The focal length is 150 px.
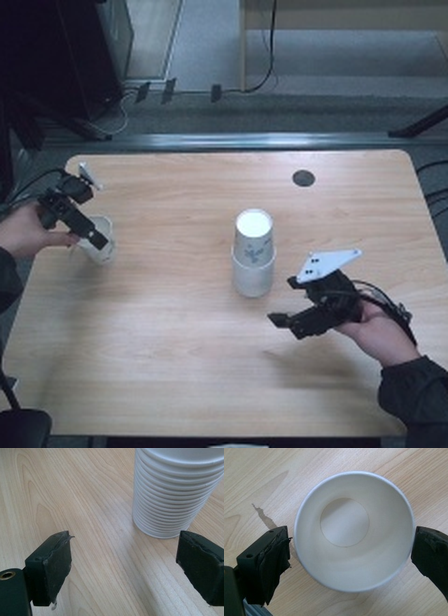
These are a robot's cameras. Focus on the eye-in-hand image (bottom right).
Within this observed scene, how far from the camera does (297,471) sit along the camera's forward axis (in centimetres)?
16.1

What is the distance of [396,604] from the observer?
0.185 meters

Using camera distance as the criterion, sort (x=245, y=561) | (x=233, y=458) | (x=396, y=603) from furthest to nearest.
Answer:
(x=396, y=603) > (x=233, y=458) > (x=245, y=561)

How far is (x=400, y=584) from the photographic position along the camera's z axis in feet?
0.594

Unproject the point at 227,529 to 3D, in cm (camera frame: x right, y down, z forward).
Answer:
(-12.2, -0.3, 16.9)

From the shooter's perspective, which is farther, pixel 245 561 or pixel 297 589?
pixel 297 589

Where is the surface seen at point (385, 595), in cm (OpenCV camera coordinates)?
(5.9, 7.6, 18.3)

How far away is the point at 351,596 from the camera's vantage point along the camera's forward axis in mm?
182

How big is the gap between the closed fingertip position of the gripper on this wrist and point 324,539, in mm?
55

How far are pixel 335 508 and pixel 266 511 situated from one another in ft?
0.248

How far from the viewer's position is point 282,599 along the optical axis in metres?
0.181

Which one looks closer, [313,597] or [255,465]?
[255,465]

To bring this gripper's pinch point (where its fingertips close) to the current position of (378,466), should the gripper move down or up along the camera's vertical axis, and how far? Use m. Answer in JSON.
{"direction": "up", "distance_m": 0.077}

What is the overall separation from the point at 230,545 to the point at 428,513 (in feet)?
0.744

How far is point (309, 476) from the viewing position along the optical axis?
162 mm

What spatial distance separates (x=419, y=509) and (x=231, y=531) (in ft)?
0.693

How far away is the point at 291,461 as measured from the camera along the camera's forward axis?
15.9cm

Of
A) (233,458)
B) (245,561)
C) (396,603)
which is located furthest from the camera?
(396,603)

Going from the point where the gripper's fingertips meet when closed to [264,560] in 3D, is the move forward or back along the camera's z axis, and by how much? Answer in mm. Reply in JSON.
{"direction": "back", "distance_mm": 47}

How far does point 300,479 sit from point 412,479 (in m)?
0.120

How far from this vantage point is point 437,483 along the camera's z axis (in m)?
0.165

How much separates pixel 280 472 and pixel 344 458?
68 millimetres

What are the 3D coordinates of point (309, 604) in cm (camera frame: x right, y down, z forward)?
(-3.2, 8.8, 18.3)

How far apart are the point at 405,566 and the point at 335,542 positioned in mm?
87

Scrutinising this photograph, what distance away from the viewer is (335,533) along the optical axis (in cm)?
16.9

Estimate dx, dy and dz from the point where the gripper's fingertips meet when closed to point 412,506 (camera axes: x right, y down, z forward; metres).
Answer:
(0.076, -0.036, 0.054)

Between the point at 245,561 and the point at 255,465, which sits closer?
the point at 245,561
